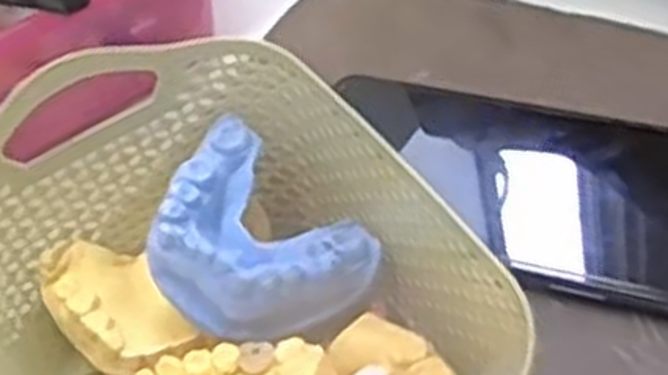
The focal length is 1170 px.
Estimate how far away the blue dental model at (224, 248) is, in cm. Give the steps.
Opposite edges: (180, 164), (355, 318)
Real size ≈ 6.9 cm
Size in the image = √((355 - 180)² + (318 - 164)²) = 233 px
Depth = focal length · real size / size in the image = 1170 · 6.9 / 233 = 34.6 cm
